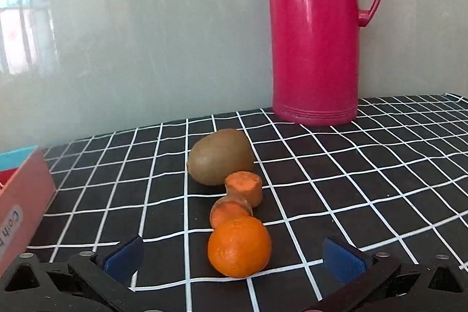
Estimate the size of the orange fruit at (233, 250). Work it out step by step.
True size ≈ 3.9 cm
Opposite edges: (210, 262), (268, 233)
Size in the image = √((268 - 210)² + (262 - 233)²) = 65 px
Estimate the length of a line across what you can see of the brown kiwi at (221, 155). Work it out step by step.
True size ≈ 6.2 cm
Opposite edges: (188, 172), (250, 142)
Size in the image = √((250 - 188)² + (172 - 142)²) = 69 px
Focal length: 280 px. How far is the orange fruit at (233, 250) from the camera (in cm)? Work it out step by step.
Depth = focal length × true size / size in the image = 280 × 3.9 / 65 = 16.8 cm
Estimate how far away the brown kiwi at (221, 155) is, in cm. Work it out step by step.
Depth = focal length × true size / size in the image = 280 × 6.2 / 69 = 25.2 cm
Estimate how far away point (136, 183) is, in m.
0.276
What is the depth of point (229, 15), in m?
0.385
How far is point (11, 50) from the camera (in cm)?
33.5
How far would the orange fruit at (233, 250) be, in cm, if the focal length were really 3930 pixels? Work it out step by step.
Depth = focal length × true size / size in the image = 3930 × 3.9 / 65 = 235.8 cm
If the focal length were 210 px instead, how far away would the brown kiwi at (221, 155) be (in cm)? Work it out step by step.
Depth = focal length × true size / size in the image = 210 × 6.2 / 69 = 18.9 cm
